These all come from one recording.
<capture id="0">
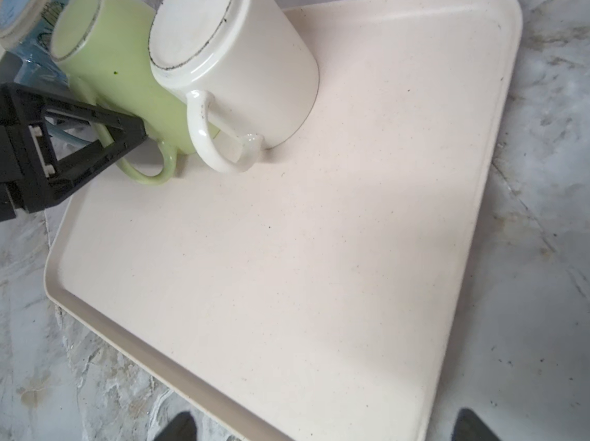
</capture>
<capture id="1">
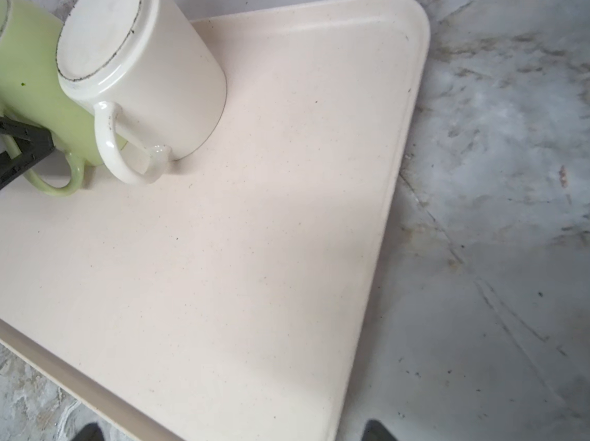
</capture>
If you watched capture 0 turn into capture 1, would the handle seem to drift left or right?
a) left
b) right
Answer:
a
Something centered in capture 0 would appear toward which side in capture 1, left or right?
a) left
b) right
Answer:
a
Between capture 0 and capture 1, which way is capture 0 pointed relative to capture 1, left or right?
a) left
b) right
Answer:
a
